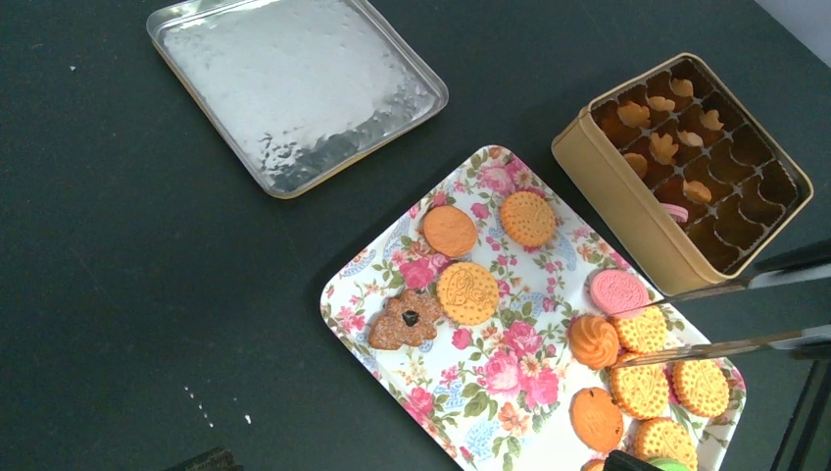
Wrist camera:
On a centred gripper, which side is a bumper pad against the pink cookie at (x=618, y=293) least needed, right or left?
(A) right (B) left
(B) left
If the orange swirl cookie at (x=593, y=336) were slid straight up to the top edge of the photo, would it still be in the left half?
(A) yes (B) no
(B) no
